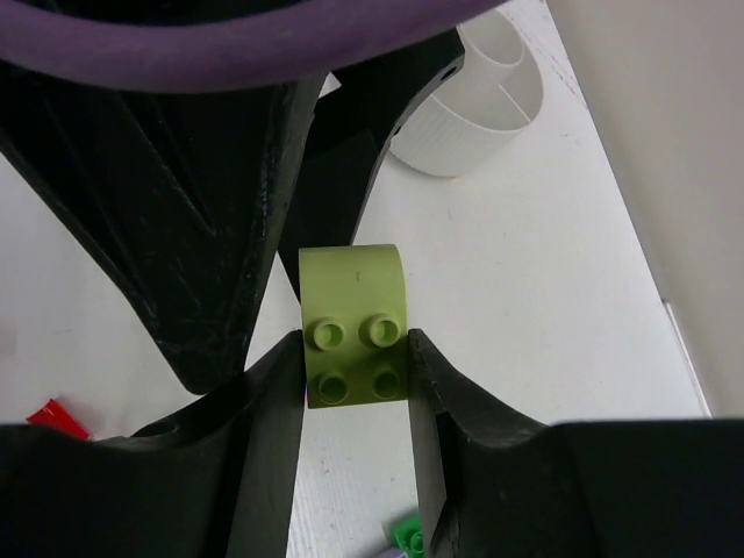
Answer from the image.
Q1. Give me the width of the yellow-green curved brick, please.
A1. Approx. 31 mm.

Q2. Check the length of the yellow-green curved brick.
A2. Approx. 48 mm.

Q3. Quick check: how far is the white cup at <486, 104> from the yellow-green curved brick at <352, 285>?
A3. Approx. 302 mm.

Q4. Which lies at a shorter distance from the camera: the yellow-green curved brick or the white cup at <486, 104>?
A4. The yellow-green curved brick.

